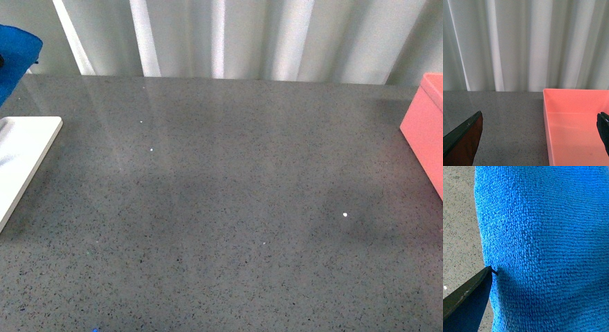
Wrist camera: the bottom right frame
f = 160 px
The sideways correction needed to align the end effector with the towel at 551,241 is 0.2 centimeters left.
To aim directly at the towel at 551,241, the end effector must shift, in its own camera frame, up.
